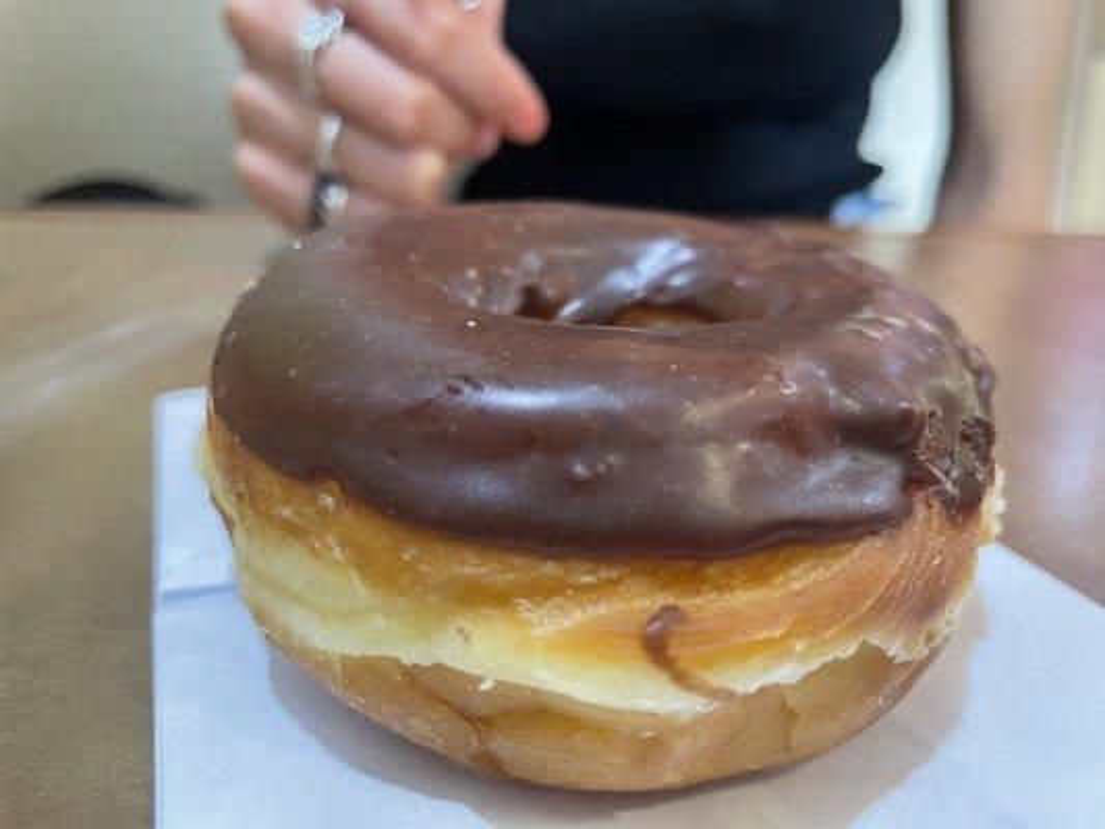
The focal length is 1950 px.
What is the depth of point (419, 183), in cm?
40.9
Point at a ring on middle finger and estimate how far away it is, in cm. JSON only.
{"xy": [314, 46], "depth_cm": 40.9}
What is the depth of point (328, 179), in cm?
43.2
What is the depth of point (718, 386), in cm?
24.5
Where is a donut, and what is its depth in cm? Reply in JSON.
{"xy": [602, 483], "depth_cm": 23.8}
